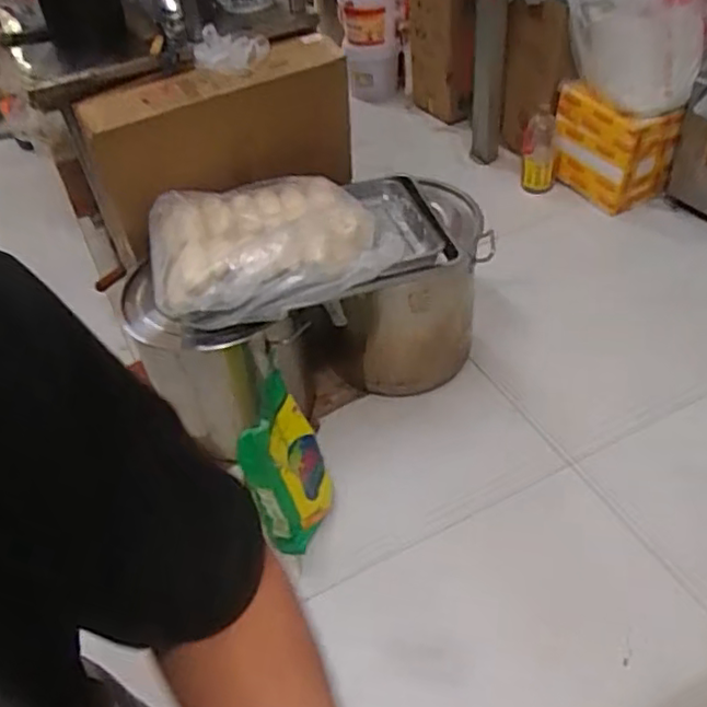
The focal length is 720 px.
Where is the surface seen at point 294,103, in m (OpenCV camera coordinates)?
(-0.125, -0.533, 1.509)

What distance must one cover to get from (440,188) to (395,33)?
1016 millimetres

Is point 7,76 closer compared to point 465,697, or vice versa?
point 465,697

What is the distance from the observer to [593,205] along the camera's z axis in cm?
221.4

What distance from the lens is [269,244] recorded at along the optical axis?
53.04 inches

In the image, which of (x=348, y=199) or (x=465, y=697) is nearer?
(x=465, y=697)

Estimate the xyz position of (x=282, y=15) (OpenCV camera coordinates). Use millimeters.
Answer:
(-158, -755, 1576)

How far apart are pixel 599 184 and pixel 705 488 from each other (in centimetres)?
99.2

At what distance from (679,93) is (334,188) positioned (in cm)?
100.7

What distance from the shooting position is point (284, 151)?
156.1 centimetres

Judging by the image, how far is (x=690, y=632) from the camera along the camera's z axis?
1.38 metres

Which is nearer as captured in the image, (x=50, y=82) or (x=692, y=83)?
(x=50, y=82)

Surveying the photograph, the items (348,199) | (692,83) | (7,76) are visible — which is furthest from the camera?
(7,76)

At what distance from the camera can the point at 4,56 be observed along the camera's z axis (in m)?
2.35

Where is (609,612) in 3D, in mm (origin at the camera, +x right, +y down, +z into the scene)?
(493, 499, 1424)

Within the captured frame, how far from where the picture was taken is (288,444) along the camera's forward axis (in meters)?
1.40

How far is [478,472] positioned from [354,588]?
1.354 ft

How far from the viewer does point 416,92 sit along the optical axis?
8.437 ft

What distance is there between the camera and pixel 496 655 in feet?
4.47

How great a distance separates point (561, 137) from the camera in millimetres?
2174

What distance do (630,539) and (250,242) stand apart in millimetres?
983

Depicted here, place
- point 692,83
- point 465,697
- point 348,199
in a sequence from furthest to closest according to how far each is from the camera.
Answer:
1. point 692,83
2. point 348,199
3. point 465,697

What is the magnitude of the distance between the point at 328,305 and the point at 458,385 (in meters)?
0.56
